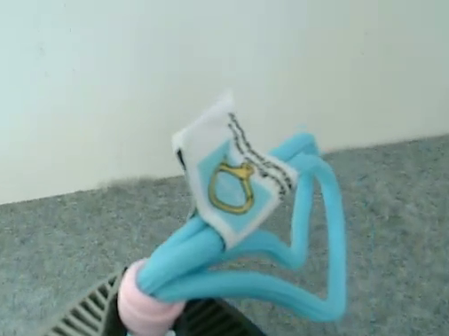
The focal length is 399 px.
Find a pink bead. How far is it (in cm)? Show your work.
Pixel: (142, 310)
Opposite edges: (122, 278), (167, 330)
Apparent size = sqrt((167 - 122)^2 + (330 - 278)^2) = 69 px
Actual size: about 1.9 cm
Distance from the camera = focal length * actual size / apparent size = 399 * 1.9 / 69 = 11.0 cm
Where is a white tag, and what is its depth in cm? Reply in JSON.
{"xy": [237, 173], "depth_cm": 9.6}
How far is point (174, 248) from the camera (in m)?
0.099
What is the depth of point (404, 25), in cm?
36.0
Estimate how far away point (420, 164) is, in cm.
41.0
